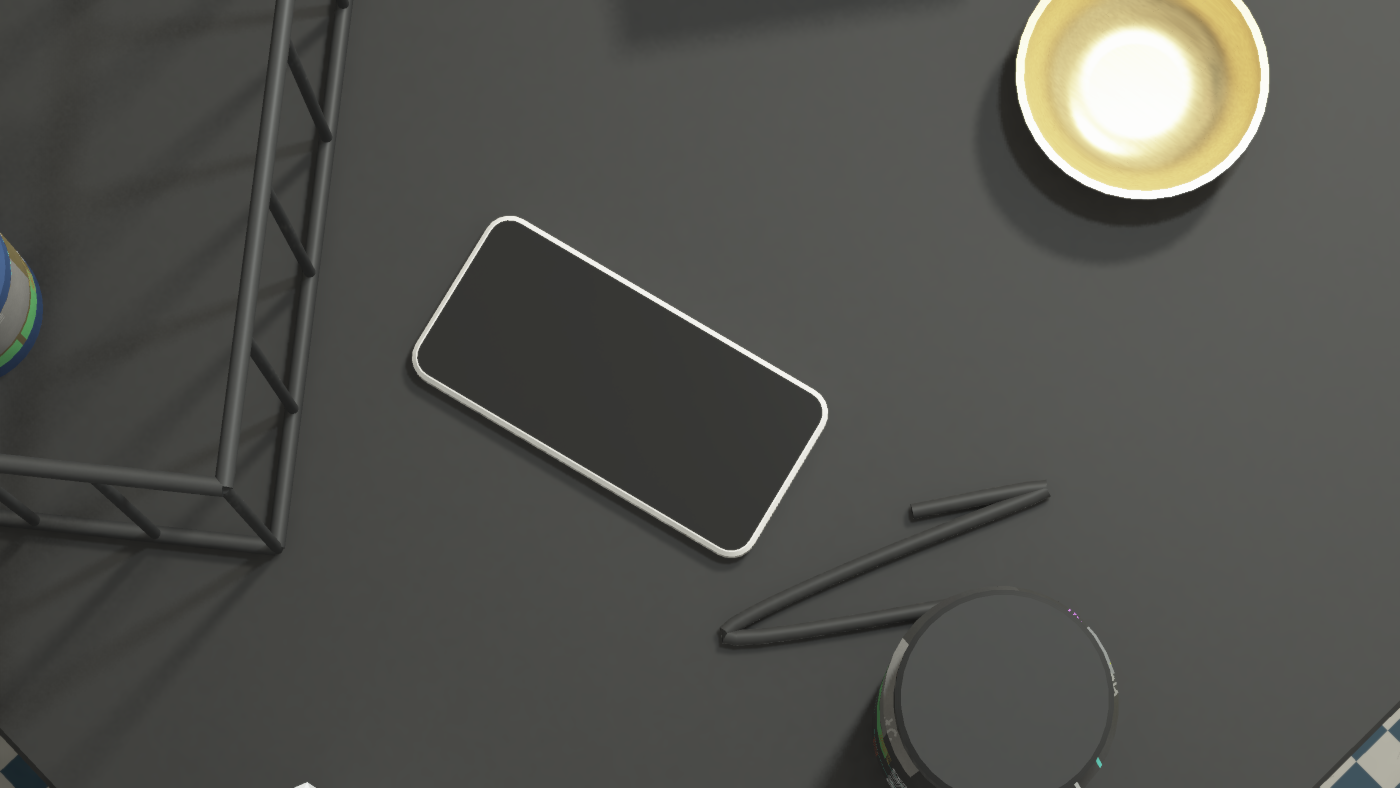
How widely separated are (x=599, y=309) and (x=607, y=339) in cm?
1.2

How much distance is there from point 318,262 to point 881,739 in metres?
0.284

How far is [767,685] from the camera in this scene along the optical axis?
1545mm

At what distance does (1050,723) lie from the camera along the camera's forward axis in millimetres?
1408

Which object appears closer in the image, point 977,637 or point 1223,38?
point 977,637

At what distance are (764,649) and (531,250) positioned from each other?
0.567 ft

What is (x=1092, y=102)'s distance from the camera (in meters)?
1.575

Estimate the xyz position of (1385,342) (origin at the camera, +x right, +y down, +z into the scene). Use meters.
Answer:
(0.257, -0.019, 1.564)

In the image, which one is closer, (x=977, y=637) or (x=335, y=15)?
(x=977, y=637)

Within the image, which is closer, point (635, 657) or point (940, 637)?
point (940, 637)

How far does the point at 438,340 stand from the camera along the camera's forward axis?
1.558 m

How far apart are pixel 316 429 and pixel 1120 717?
1.042 ft

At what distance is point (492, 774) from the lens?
1.541 metres

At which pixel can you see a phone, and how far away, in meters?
(620, 386), 1.555 meters

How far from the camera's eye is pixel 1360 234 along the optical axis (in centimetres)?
157.0

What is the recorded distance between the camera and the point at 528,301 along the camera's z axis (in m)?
1.560

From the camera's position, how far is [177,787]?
1540mm

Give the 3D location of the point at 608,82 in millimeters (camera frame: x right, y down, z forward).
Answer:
(-35, -118, 1581)
